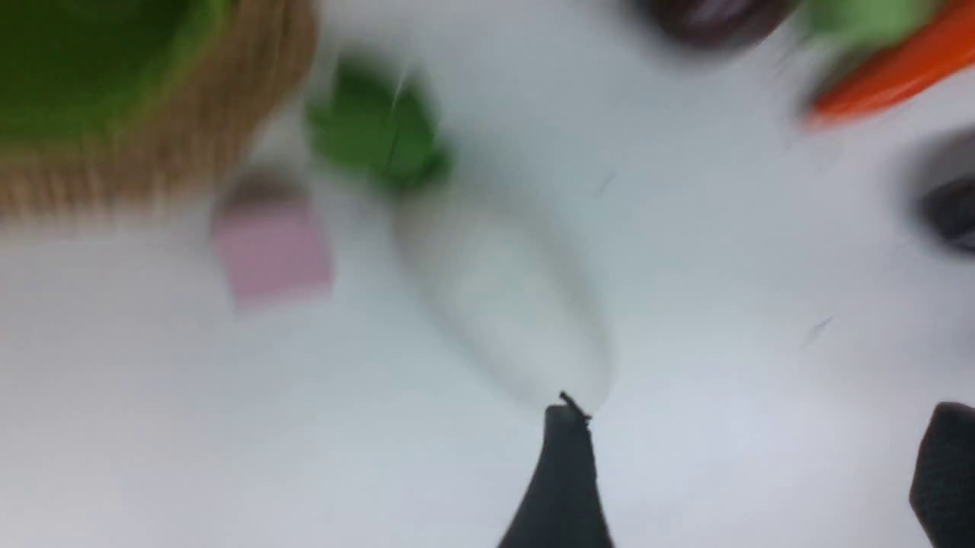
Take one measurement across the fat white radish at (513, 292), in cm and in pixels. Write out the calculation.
True size ≈ 6.0 cm
Endpoints: (462, 342), (555, 253)
Size in the image = sqrt((555 - 462)^2 + (342 - 253)^2) = 129 px
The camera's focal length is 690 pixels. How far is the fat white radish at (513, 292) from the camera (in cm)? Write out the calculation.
Depth = focal length * true size / size in the image = 690 * 6.0 / 129 = 32.1 cm
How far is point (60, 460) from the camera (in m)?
0.276
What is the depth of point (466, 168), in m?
0.305
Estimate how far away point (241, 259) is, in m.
0.251
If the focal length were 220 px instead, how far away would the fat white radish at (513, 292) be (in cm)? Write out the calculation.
Depth = focal length * true size / size in the image = 220 * 6.0 / 129 = 10.2 cm
